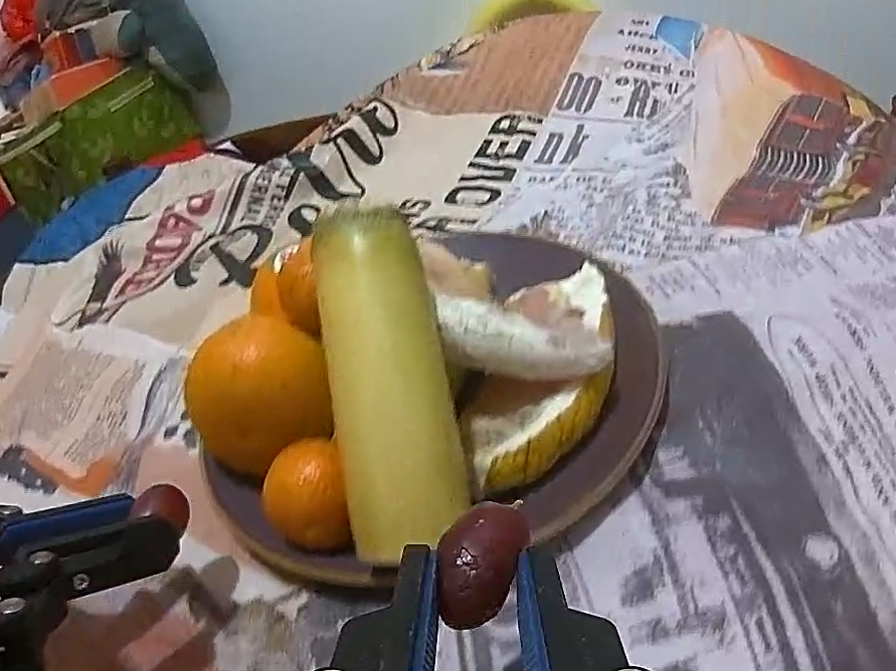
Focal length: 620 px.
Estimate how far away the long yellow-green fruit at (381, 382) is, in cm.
18.0
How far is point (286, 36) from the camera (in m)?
1.34
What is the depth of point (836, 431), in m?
0.21
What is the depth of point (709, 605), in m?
0.17
